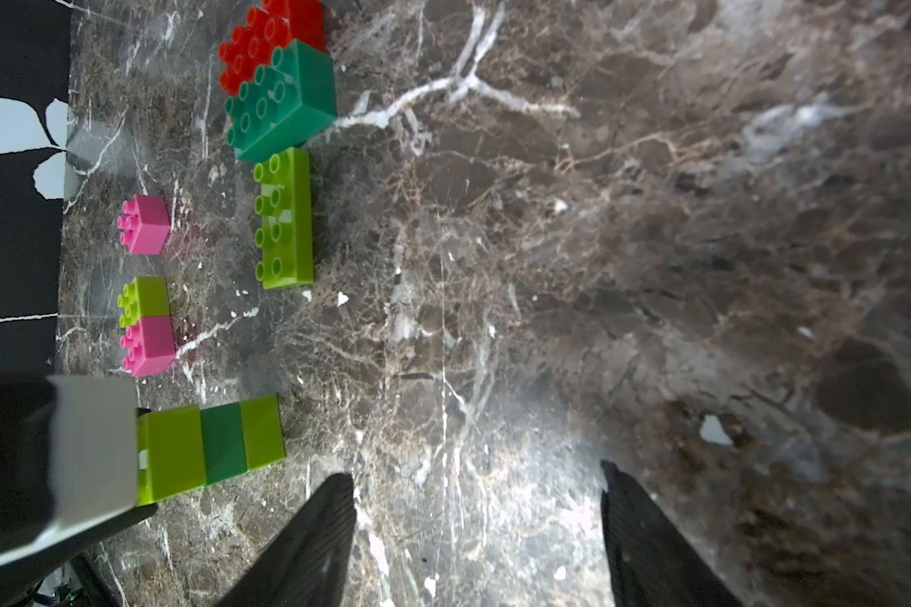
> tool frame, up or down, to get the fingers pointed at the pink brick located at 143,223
Down.
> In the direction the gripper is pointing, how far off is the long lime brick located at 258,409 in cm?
Approximately 8.7 centimetres.
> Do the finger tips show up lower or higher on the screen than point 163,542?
Higher.
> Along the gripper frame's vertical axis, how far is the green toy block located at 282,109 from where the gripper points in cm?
6.3 centimetres up.
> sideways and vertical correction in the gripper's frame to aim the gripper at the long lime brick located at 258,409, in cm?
11.1 centimetres left, then 6.6 centimetres down.
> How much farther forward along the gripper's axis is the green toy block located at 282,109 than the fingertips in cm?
Approximately 13.5 centimetres.
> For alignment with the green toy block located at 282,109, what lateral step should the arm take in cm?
9.2 centimetres left.
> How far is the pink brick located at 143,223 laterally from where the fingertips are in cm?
25.3 centimetres left.
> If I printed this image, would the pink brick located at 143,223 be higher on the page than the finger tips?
Yes.
